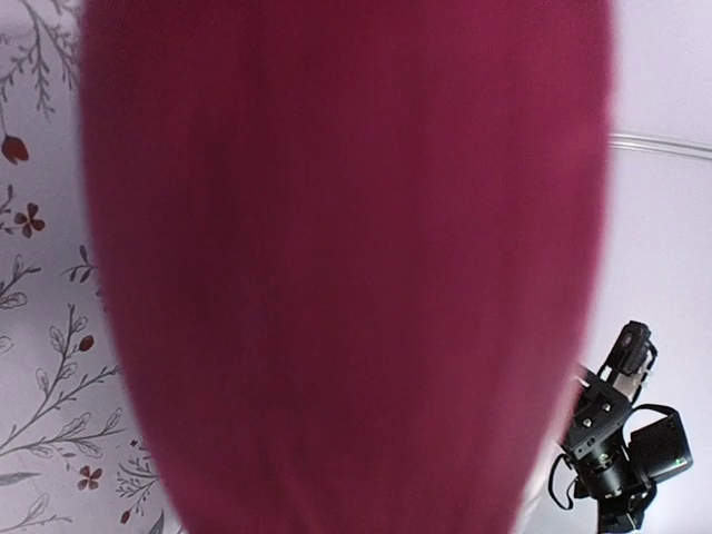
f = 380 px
The distance from the camera to the spot at 570,429 comes out to 0.25 meters.
In camera coordinates, the spot at 645,145 has a depth of 0.60 meters.
The straight-line distance between the spot at 72,327 and the spot at 85,37 is 0.12 meters.
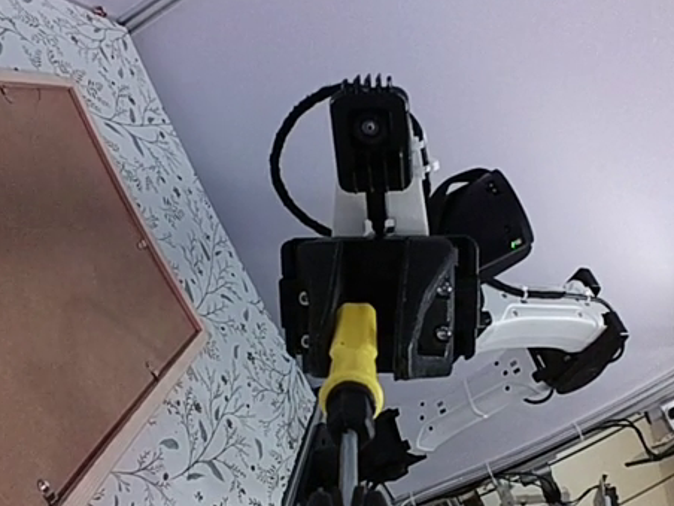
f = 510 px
The distance from the camera to the spot at 574,205 comes out to 0.77 meters.
In camera coordinates, the spot at 304,196 has a depth of 0.81 meters.
The straight-line distance between the spot at 21,130 and the spot at 93,142 is 0.12 meters.
